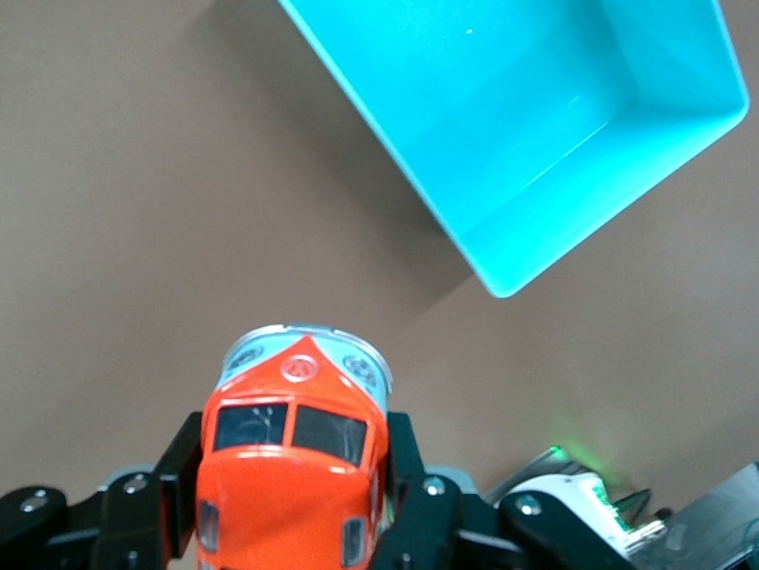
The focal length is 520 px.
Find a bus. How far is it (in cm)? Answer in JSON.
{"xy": [298, 365], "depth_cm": 13.4}
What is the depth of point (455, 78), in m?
0.44
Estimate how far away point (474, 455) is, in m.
0.61
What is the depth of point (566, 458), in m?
0.65
